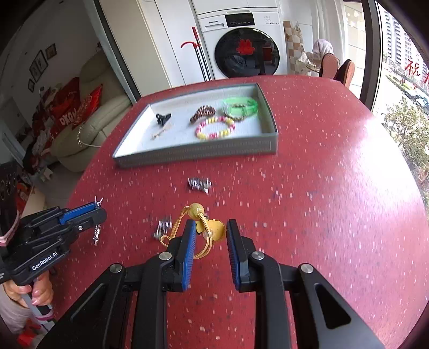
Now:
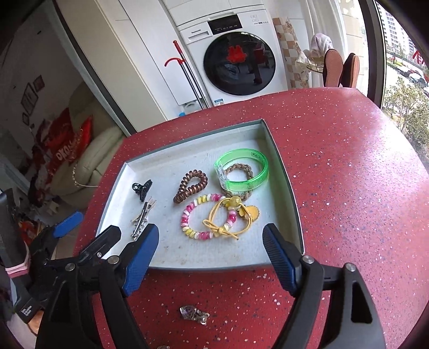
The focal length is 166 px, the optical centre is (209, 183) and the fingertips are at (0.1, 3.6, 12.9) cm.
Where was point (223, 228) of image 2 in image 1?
[226, 130]
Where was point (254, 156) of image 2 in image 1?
[249, 102]
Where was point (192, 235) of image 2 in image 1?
[203, 136]
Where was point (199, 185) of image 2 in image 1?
[210, 112]
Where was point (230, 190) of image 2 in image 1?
[231, 114]
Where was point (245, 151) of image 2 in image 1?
[242, 99]
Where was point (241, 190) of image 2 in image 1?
[238, 116]
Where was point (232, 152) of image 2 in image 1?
[234, 99]
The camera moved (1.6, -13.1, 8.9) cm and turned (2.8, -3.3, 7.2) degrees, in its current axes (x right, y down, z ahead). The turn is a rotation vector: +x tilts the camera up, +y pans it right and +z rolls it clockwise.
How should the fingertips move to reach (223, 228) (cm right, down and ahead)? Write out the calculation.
Same point in image 1: (226, 130)
Lens distortion: small
Without the rotation = (226, 130) rotated by (-2.8, 3.3, -7.2) degrees = (229, 136)
Parallax in y = 136 - 228 = -92 px
Pixels from centre = 136 - 183 = -47 px
Depth = (focal length * move down - pixels from centre * move ahead) / parallax = (166 * (-13.1) - (-47) * 8.9) / (-92) = (-2174.6 - (-418.3)) / (-92) = -1756.3 / (-92) = 19.1 cm
Right of the camera ~ 1.6 cm
Down from the camera ~ 5.3 cm
Offset = (right, down, depth) - fingertips = (1.6, 5.3, 19.1) - (0.1, 3.6, 12.9) = (1.5, 1.7, 6.2) cm
Between the fingers? no
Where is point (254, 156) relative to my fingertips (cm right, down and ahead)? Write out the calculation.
Same point in image 1: (249, 102)
Lens distortion: too large to triangulate
Depth by eye ~ 23.7 cm
Right of the camera ~ 6.6 cm
Down from the camera ~ -4.1 cm
Offset = (right, down, depth) - fingertips = (6.6, -4.1, 23.7) - (0.1, 3.6, 12.9) = (6.5, -7.7, 10.8) cm
Between the fingers? no
